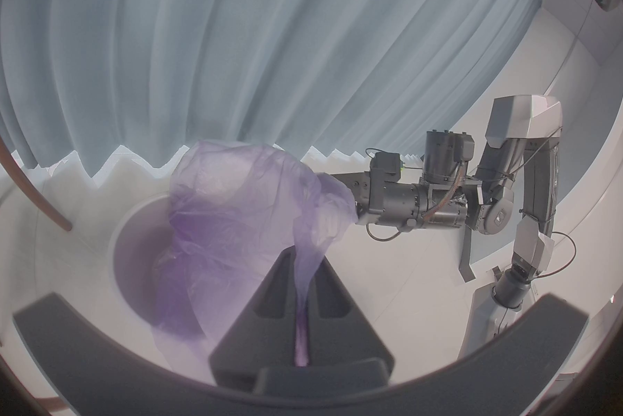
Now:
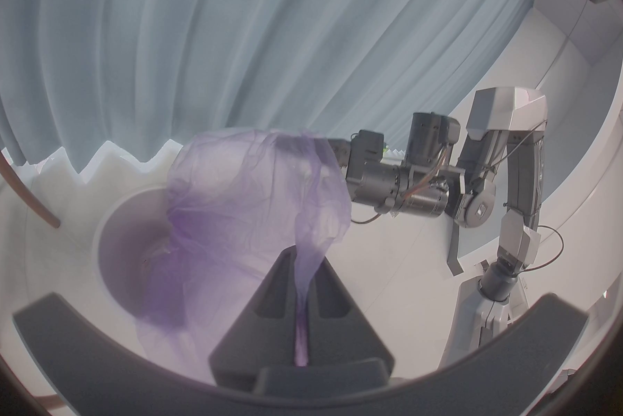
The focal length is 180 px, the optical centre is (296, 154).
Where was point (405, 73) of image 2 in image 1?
[417, 78]
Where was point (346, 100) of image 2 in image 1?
[359, 106]
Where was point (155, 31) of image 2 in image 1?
[170, 38]
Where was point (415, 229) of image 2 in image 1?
[427, 235]
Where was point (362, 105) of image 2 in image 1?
[374, 110]
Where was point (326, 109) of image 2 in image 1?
[338, 115]
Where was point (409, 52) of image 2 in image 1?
[421, 57]
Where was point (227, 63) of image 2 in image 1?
[243, 71]
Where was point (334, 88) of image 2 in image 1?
[347, 95]
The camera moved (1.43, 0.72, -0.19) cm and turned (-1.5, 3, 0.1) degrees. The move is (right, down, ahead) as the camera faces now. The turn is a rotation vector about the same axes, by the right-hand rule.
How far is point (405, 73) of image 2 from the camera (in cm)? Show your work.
In image 1: (417, 78)
Lens distortion: too large to triangulate
Depth by eye: about 75.5 cm
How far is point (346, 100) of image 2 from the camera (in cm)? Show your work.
In image 1: (359, 106)
Lens distortion: small
With the camera's turn undone = (359, 106) rotated by (1.5, -3, -0.1) degrees = (349, 102)
Shift in x = 349 - 346 = 3 px, too small to triangulate
Depth by eye: about 76.1 cm
